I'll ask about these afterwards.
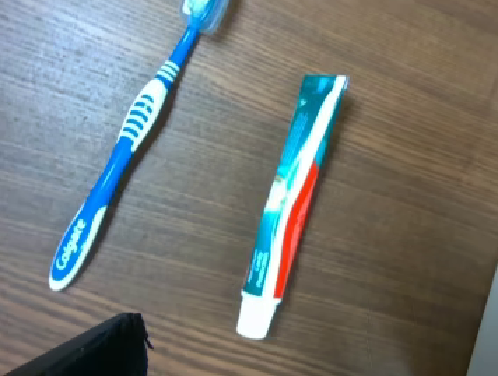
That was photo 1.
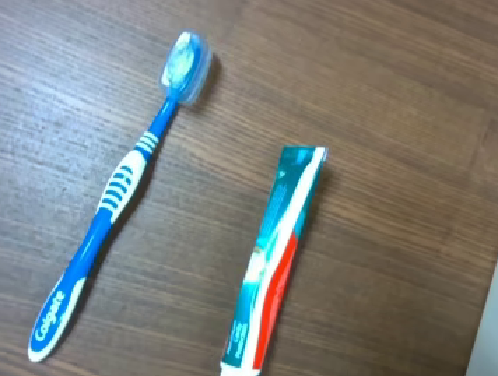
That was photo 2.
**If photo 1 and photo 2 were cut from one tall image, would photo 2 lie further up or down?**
Up

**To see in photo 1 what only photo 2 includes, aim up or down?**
Up

